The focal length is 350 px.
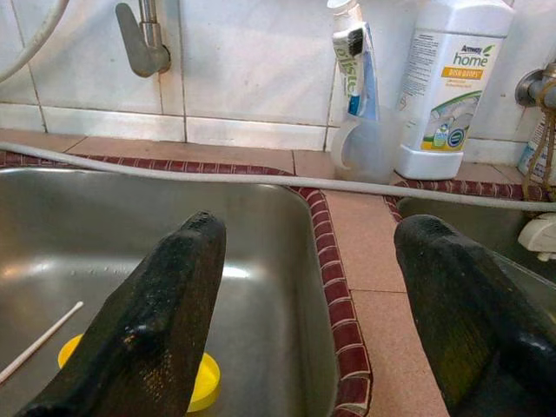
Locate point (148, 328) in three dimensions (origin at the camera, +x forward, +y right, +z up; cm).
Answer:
(5.6, -2.1, -2.0)

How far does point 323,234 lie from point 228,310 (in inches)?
7.13

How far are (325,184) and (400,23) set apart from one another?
21.9 cm

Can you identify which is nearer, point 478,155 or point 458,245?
point 458,245

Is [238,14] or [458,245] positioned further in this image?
[238,14]

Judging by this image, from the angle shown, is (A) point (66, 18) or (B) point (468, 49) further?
(A) point (66, 18)

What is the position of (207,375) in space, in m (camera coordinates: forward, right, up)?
(0.302, -0.061, -0.151)

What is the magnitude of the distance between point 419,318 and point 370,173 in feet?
1.029

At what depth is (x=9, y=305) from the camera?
1.348 feet

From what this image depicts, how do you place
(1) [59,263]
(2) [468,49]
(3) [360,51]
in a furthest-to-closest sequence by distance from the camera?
(1) [59,263] → (2) [468,49] → (3) [360,51]

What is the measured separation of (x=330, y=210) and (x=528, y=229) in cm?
27.7

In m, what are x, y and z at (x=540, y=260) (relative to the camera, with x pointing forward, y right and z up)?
(0.449, 0.343, -0.075)

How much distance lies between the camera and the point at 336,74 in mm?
445

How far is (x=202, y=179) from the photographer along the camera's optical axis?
0.404 meters

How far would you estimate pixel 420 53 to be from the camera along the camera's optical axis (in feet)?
1.279

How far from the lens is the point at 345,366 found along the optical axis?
0.677ft

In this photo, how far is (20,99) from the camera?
45.5 centimetres

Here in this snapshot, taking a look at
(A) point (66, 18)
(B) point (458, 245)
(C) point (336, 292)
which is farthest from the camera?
(A) point (66, 18)

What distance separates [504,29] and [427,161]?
149 millimetres

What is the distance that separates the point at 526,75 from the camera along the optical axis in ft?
1.449

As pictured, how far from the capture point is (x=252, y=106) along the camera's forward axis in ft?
1.523

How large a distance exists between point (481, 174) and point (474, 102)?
0.387 feet

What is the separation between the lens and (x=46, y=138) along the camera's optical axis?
0.457m
